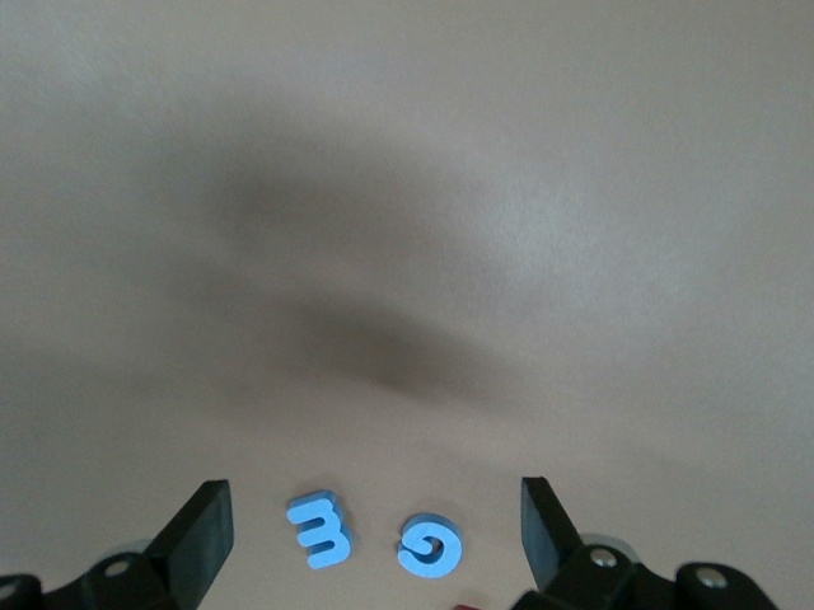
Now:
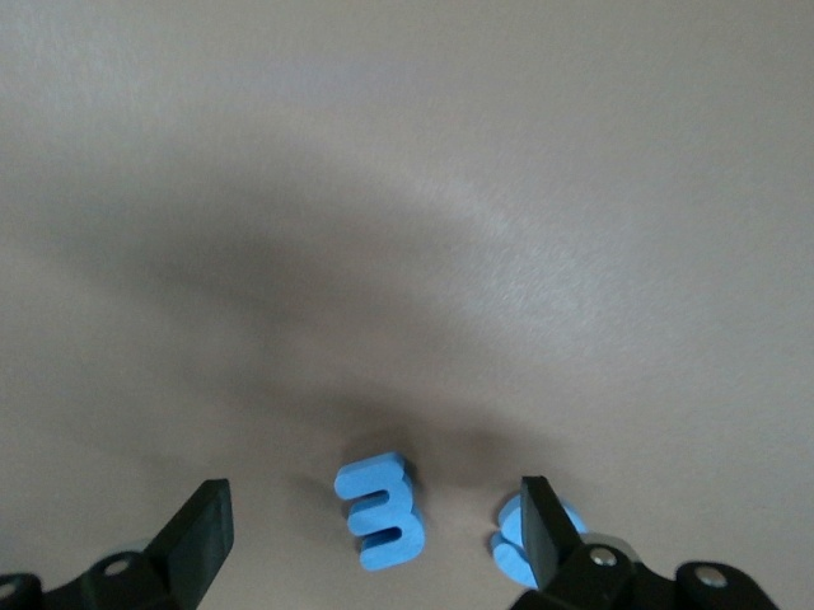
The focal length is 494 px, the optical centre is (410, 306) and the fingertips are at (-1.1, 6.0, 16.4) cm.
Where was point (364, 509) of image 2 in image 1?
[308, 529]
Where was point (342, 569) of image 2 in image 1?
[295, 569]
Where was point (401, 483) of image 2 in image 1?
[332, 513]
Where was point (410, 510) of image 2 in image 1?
[339, 529]
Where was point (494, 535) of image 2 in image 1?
[399, 543]
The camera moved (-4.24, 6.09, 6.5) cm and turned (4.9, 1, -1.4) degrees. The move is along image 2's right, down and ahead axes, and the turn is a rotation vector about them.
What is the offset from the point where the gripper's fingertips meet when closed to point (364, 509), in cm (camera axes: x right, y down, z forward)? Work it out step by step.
Same point in image 1: (308, 529)
Lens distortion: small
Corrected for the turn = (308, 529) rotated by (-4.9, -1, 1.4) degrees = (288, 580)
Parallax in x = 288 - 364 = -76 px
Pixels from centre = 288 - 410 = -122 px
Depth = (focal length × move right - pixels from centre × move ahead) / parallax = (494 × (-4.24) - (-122) × 6.5) / (-76) = (-2094.56 - (-793)) / (-76) = -1301.56 / (-76) = 17.1 cm
Right of the camera = (x - centre x) × depth / focal length = (364 - 410) × 17.1 / 494 = -1.6 cm
Down from the camera = (y - centre y) × depth / focal length = (509 - 306) × 17.1 / 494 = 7.0 cm
From the fingertips = (right, down, depth) - fingertips = (-1.6, 7.0, 17.1) - (-1.1, 6.0, 16.4) = (-0.5, 1.0, 0.7) cm
Would the fingertips close on that exact spot? maybe
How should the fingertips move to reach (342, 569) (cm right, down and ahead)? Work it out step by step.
Same point in image 1: (295, 569)
Lens distortion: small
Corrected for the turn = (295, 569) rotated by (-4.9, -1, 1.4) degrees = (272, 624)
Parallax in x = 272 - 342 = -70 px
Pixels from centre = 272 - 410 = -138 px
Depth = (focal length × move right - pixels from centre × move ahead) / parallax = (494 × (-4.24) - (-138) × 6.5) / (-70) = (-2094.56 - (-897)) / (-70) = -1197.56 / (-70) = 17.1 cm
Right of the camera ≈ -2.3 cm
Down from the camera ≈ 9.3 cm
From the fingertips = (right, down, depth) - fingertips = (-2.3, 9.3, 17.1) - (-1.1, 6.0, 16.4) = (-1.2, 3.3, 0.7) cm
Would the fingertips close on that exact spot? no
